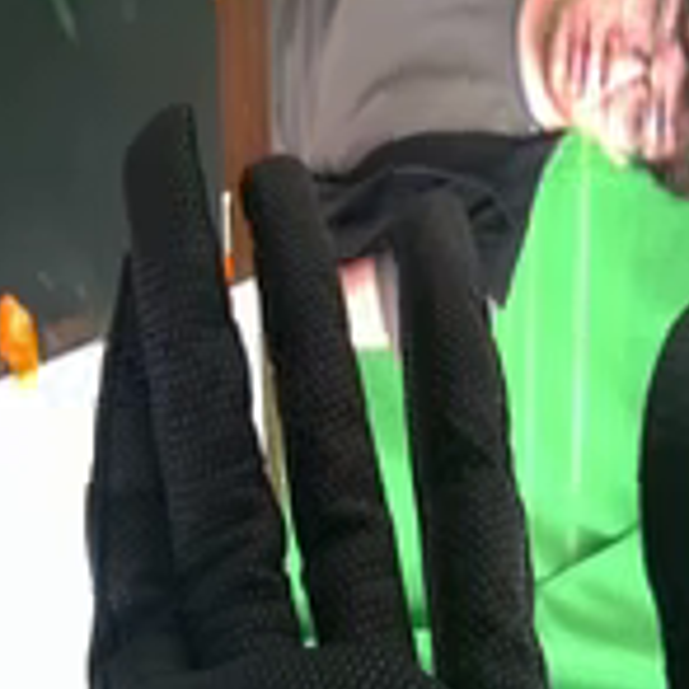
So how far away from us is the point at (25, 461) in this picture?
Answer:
Close to 19 cm.
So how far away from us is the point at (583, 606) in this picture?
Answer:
Close to 150 cm.
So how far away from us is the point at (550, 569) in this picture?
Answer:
Close to 148 cm.
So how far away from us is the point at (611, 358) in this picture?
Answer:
Close to 141 cm.
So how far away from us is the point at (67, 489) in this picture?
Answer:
Close to 22 cm.
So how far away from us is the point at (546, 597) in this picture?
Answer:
Close to 150 cm.
